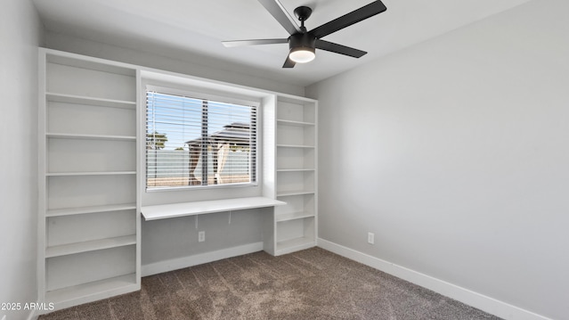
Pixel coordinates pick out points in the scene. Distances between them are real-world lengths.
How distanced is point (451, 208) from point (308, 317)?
1.65m

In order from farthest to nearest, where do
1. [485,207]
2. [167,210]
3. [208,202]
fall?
[208,202]
[167,210]
[485,207]

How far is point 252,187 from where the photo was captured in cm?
382

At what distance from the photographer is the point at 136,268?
263 centimetres

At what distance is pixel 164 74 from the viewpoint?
2837mm

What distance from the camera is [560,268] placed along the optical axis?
6.40 feet

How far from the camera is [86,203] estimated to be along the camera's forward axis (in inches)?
104

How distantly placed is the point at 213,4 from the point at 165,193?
2.08 m

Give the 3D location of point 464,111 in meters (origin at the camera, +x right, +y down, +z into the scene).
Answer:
(1.64, -0.44, 2.47)

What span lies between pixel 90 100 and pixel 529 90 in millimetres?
3689

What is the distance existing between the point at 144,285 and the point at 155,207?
0.79 metres

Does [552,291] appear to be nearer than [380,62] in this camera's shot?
Yes

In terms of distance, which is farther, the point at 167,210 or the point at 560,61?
the point at 167,210

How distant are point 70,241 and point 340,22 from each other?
304cm

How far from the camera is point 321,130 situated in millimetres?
4058

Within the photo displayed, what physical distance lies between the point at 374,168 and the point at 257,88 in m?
1.84

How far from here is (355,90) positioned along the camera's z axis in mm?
3527

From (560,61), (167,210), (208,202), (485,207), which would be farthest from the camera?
(208,202)

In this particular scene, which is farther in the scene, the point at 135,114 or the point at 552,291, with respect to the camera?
the point at 135,114

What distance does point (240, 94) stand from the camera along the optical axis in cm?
367

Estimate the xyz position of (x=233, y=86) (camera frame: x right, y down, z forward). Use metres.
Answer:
(-0.61, -0.90, 3.29)

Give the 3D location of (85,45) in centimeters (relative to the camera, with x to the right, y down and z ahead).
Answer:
(-199, -114, 271)

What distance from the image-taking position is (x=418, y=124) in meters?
2.84
